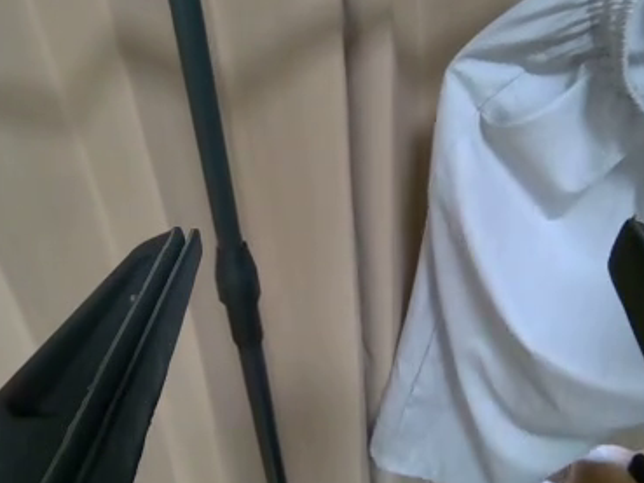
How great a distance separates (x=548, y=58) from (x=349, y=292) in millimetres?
371

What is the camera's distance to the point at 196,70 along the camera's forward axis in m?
0.37

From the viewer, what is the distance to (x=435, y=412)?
671mm

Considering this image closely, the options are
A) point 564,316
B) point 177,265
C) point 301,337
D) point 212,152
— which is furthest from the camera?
point 301,337

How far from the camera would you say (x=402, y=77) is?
63.2 centimetres

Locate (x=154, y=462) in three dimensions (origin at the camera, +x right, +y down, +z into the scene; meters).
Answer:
(-0.264, 0.352, 0.909)

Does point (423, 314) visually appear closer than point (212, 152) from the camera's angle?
No

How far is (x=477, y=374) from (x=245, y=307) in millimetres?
276

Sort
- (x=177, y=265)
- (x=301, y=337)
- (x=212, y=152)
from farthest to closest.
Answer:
(x=301, y=337) → (x=212, y=152) → (x=177, y=265)

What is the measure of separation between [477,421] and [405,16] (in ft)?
1.46

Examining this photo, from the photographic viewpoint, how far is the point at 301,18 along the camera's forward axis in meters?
0.60

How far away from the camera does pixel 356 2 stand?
583mm

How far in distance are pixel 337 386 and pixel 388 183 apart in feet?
1.09

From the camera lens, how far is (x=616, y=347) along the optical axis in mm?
515

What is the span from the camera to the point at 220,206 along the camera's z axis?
425mm

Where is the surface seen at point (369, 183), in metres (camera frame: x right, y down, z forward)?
(0.054, -0.064, 0.643)

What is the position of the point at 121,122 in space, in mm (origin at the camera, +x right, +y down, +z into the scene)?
(-201, -119, 600)

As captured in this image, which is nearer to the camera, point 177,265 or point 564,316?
point 177,265

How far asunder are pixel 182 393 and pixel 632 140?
643 mm

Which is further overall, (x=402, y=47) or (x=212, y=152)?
(x=402, y=47)

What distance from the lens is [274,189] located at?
705 mm

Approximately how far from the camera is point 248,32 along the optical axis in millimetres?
616

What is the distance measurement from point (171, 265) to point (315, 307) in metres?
0.64
